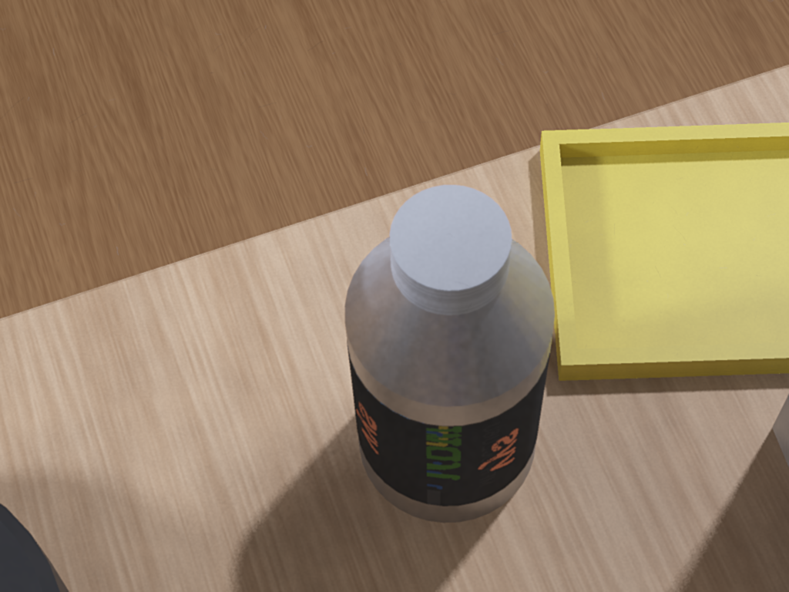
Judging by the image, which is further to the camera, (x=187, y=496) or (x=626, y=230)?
(x=626, y=230)

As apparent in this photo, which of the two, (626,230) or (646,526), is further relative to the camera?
(626,230)

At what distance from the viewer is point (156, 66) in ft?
4.979

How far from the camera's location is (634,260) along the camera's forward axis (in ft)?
1.687

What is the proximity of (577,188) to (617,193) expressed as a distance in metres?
0.014

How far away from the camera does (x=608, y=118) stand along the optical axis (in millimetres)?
1476

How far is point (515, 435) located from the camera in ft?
1.416

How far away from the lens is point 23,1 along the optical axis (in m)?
1.560

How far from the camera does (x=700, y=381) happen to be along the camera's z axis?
49.6 cm

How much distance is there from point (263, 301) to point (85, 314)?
6.0 cm

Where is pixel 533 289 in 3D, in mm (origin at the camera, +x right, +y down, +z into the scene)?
(36, -2, 401)

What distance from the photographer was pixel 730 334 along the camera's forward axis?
0.500 m

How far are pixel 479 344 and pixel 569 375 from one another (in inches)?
4.40

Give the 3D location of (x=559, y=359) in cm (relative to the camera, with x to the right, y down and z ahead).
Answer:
(5.3, 2.1, 49.4)

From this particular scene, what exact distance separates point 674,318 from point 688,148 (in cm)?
6.5

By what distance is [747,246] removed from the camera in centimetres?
51.6

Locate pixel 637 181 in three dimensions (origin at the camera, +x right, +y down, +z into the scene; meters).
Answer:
(0.084, -0.040, 0.529)

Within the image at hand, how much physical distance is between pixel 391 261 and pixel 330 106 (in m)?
1.123

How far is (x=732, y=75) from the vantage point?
1496 mm

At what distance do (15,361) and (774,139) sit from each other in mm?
268
